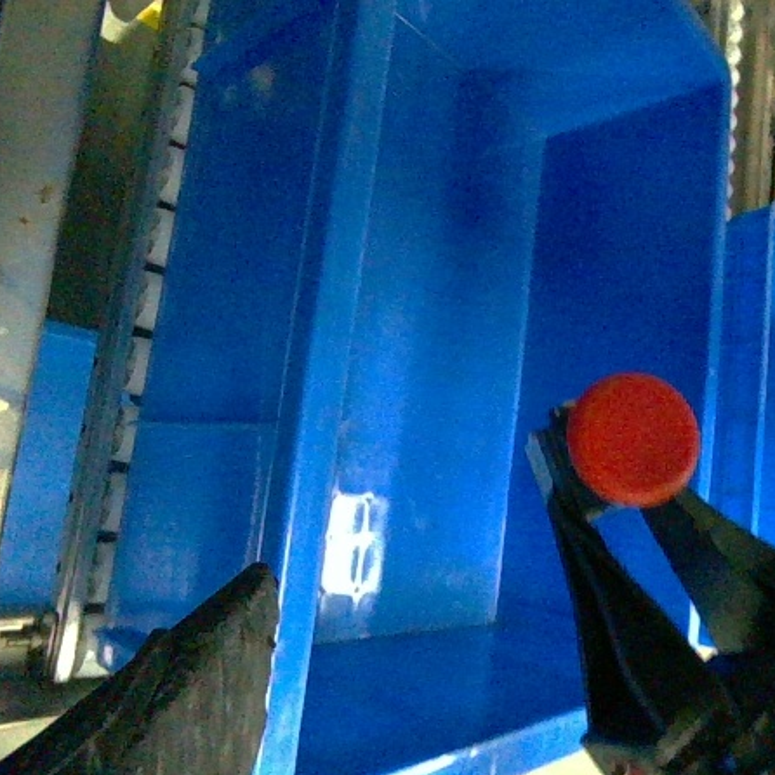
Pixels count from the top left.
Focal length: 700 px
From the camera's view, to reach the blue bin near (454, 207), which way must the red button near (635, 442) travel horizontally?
left

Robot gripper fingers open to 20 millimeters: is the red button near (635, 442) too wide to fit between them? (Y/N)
Y

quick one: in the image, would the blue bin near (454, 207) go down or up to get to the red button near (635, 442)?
down

